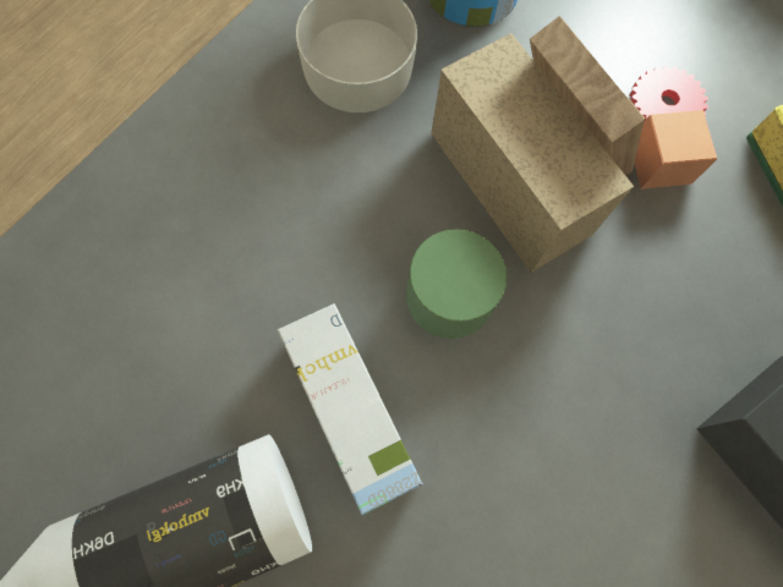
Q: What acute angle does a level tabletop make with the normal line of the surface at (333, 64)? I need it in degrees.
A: 90
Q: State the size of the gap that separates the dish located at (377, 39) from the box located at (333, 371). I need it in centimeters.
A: 14
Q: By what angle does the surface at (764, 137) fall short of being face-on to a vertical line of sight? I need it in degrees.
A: 89
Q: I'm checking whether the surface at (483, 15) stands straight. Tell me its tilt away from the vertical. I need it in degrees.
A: 0
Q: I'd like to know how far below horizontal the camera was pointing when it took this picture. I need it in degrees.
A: 73
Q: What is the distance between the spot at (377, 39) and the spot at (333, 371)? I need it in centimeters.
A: 23
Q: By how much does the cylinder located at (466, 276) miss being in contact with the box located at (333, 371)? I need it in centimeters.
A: 4
